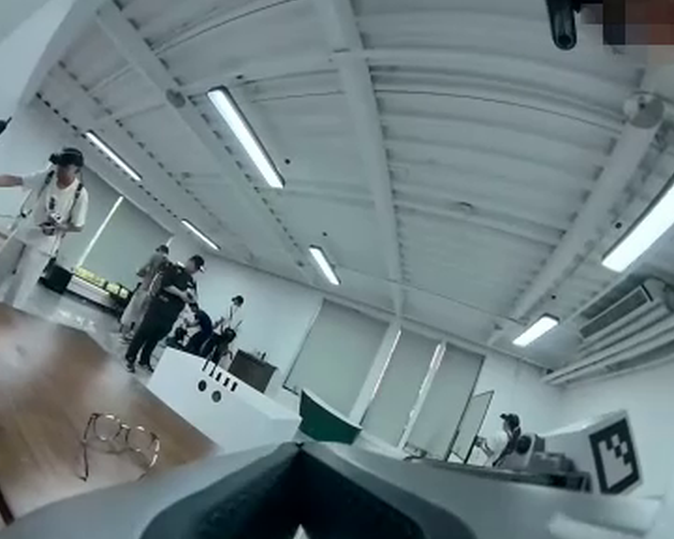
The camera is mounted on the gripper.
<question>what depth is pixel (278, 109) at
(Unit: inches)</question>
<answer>94.1</answer>
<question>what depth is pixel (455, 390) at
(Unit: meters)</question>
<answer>4.353</answer>
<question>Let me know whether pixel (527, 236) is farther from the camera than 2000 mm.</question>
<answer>yes</answer>
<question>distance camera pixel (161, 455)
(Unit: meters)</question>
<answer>0.463</answer>
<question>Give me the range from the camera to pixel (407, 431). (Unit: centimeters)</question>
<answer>413.1</answer>
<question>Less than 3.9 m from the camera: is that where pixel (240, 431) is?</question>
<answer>yes</answer>
